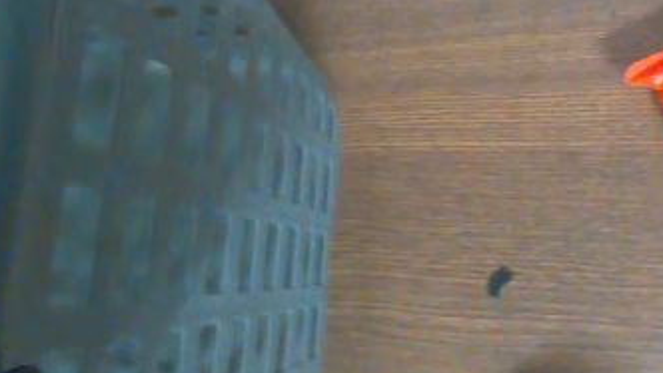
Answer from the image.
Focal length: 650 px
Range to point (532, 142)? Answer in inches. 13.4 in.
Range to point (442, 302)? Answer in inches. 13.7 in.
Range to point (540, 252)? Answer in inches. 13.1 in.
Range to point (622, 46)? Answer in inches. 13.0 in.
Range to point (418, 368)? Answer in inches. 13.7 in.
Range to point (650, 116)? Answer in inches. 12.7 in.
